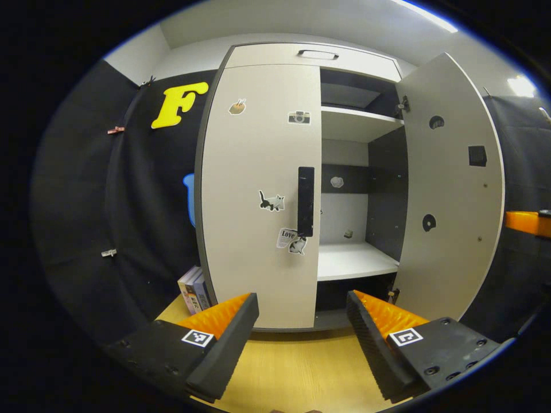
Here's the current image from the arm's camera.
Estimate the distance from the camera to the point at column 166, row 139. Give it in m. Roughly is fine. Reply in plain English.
The point at column 166, row 139 sits about 0.76 m away.
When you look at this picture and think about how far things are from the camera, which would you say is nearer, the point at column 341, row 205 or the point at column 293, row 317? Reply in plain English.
Going with the point at column 293, row 317.
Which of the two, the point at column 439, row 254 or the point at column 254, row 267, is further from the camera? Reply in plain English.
The point at column 254, row 267 is further away.
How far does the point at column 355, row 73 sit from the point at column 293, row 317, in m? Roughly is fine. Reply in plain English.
Straight line: 0.78 m.
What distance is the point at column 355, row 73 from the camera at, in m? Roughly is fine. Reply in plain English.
That's 0.35 m.
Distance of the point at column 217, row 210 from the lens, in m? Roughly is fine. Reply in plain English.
It's roughly 0.38 m from the lens.
